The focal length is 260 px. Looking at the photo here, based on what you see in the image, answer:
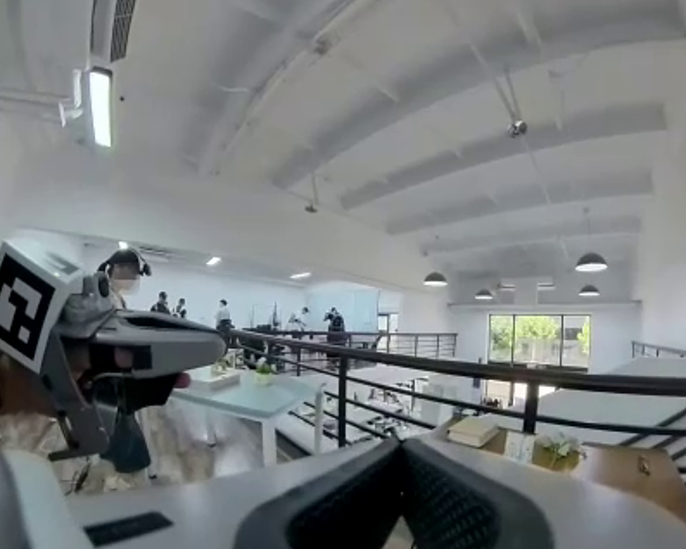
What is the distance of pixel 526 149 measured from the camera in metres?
2.82

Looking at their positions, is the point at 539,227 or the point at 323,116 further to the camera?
the point at 539,227

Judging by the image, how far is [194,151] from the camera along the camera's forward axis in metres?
3.49

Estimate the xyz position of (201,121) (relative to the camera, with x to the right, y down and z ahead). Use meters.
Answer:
(-1.756, -1.835, 2.934)

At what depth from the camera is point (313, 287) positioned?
6205 millimetres

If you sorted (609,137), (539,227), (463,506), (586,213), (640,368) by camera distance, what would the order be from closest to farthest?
(463,506)
(640,368)
(609,137)
(586,213)
(539,227)

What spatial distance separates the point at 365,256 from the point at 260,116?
3411mm

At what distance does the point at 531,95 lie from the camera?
2156 mm

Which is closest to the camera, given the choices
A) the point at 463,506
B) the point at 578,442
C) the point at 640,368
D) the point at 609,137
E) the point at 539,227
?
the point at 463,506

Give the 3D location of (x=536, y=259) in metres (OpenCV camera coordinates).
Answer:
(4.672, -0.483, 5.299)

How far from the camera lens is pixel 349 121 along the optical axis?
320.2 centimetres

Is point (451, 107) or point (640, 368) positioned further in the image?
point (451, 107)

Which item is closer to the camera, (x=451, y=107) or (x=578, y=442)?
(x=578, y=442)

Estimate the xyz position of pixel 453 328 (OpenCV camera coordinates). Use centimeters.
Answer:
(288.2, 142.2, 633.8)

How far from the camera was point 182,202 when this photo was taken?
392.9 centimetres

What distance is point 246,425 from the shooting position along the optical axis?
2.68 metres

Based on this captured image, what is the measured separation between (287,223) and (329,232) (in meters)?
0.85

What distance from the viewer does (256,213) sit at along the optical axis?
458.2 centimetres

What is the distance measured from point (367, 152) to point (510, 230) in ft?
11.65

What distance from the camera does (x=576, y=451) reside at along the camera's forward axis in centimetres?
57.7

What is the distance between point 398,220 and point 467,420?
5.24m

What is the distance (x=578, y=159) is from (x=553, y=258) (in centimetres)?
319.2

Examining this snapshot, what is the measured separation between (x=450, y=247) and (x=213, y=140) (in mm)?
5148
